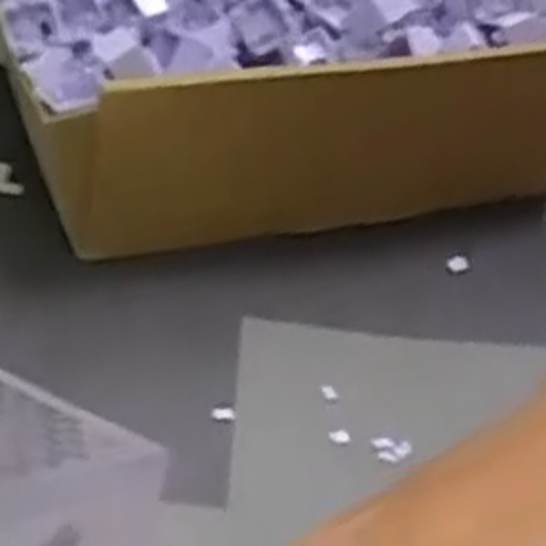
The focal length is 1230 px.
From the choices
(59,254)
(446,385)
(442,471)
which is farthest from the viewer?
(59,254)

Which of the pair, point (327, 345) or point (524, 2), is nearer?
point (327, 345)

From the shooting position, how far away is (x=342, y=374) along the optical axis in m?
0.383

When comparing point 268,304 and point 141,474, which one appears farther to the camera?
point 268,304

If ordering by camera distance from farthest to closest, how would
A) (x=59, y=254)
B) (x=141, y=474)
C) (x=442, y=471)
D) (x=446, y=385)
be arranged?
(x=59, y=254) > (x=446, y=385) > (x=141, y=474) > (x=442, y=471)

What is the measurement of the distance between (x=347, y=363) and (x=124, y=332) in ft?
0.236

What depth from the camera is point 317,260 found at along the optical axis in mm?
429

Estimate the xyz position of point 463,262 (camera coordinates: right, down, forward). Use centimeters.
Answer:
(6.7, -0.4, 43.3)

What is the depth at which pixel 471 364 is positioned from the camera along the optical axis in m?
0.389

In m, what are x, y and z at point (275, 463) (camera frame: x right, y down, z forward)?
(0.001, 0.054, 0.353)

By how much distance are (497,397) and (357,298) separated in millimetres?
62

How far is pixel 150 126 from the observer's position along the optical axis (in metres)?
0.378

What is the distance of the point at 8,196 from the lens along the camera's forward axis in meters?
0.438

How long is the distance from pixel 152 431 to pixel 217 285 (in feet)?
0.237

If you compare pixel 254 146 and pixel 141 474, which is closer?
pixel 141 474

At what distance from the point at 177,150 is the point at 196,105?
1.8 cm

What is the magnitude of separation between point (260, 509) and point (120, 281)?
10.7cm

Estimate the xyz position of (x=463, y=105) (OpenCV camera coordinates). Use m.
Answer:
(0.065, -0.057, 0.417)

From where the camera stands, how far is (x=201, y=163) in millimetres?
396

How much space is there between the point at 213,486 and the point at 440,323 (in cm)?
10.4

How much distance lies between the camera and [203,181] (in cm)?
40.2

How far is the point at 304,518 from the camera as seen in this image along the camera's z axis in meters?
0.340

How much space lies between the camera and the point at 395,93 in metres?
0.402
